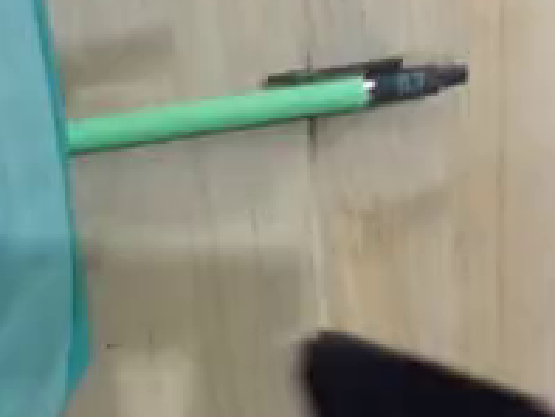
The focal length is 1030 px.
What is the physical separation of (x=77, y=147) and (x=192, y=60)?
0.049m

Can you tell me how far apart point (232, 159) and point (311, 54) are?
0.141 ft

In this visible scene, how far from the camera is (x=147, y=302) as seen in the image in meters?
0.337

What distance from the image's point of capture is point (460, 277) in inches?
14.62

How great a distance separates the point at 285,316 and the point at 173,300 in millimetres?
39

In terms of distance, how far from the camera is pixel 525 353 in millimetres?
380

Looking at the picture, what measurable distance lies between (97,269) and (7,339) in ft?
0.253

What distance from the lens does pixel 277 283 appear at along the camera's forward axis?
1.152 ft

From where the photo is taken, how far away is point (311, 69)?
353 millimetres

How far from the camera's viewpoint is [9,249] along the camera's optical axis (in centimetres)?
25.7

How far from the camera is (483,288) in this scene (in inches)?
14.73

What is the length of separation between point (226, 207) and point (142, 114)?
43 mm

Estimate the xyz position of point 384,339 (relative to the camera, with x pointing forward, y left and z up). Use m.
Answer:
(0.363, -0.035, -0.045)

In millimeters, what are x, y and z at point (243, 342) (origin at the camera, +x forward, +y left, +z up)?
(348, 12, -45)

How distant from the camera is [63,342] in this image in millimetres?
286

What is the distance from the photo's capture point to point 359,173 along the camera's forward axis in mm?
359

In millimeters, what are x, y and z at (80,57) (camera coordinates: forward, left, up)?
(328, 63, 48)

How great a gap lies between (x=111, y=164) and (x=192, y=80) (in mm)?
38
